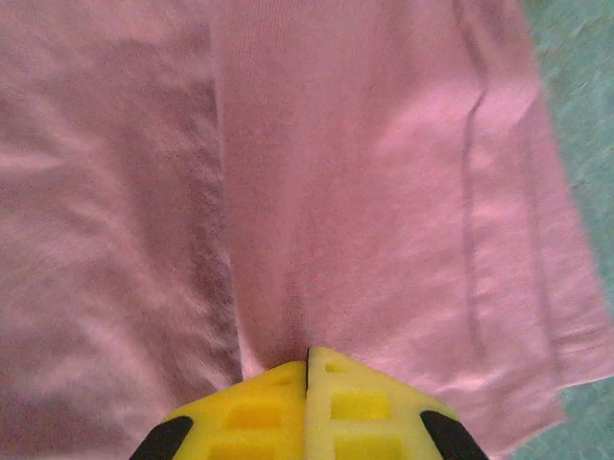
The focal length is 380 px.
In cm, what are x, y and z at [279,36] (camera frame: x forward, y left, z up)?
(10.5, 0.6, 5.4)

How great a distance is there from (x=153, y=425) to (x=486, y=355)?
11.9 centimetres

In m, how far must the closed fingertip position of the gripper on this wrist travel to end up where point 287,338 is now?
0.019

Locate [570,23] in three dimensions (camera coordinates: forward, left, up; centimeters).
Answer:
(14.4, -10.3, 8.0)

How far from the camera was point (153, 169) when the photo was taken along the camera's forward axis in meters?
0.098

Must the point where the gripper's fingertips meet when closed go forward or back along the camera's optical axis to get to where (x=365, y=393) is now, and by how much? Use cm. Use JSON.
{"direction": "back", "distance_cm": 2.3}

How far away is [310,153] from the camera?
11.1 centimetres

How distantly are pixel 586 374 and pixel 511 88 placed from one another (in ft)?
0.439

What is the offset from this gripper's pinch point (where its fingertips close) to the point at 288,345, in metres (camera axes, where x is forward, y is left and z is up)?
(0.018, 0.005, 0.001)

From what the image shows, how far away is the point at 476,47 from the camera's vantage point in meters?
0.127

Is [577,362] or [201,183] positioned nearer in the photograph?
[201,183]

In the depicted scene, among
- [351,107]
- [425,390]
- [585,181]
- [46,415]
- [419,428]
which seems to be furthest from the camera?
[585,181]

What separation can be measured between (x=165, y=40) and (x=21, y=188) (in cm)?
4.9

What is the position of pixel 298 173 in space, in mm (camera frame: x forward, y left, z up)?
(110, 1, 17)

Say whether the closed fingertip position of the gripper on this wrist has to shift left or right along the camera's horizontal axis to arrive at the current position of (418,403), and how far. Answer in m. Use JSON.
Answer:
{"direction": "right", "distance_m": 0.019}

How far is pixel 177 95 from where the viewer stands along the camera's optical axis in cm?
9.7

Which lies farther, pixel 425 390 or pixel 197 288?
pixel 425 390

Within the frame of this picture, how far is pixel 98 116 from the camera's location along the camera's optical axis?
0.294ft

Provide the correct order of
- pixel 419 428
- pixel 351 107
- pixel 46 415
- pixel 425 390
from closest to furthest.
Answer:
pixel 419 428 < pixel 46 415 < pixel 351 107 < pixel 425 390

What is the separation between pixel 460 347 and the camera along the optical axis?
139 mm

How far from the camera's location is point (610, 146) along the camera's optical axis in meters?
0.162

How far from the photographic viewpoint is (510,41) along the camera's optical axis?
0.436 ft

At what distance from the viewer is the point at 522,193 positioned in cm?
14.3

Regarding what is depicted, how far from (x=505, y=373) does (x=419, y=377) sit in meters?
0.041

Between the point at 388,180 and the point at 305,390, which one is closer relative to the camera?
the point at 305,390

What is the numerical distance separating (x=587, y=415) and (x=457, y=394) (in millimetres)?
87
